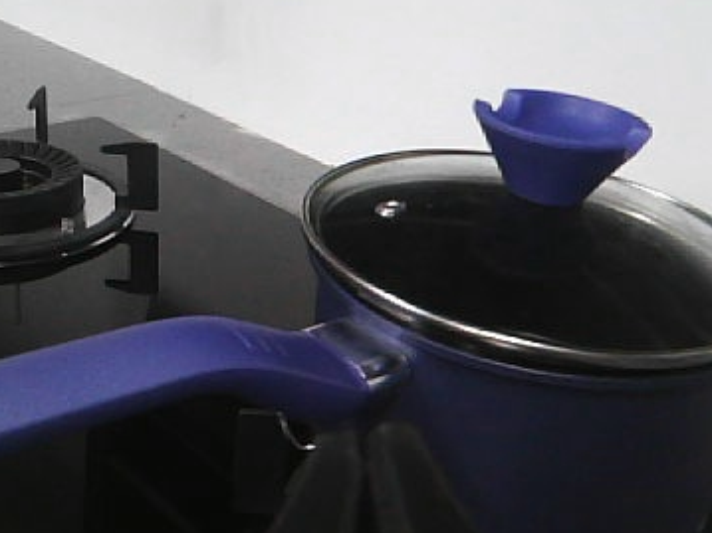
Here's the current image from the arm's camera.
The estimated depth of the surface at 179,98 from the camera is 94 centimetres.
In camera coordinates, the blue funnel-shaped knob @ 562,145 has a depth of 31 centimetres.
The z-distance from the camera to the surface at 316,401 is 29 centimetres.
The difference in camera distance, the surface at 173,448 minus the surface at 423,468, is 37 centimetres.
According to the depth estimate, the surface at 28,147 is 71 centimetres from the camera.
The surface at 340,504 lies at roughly 9 centimetres from the camera.
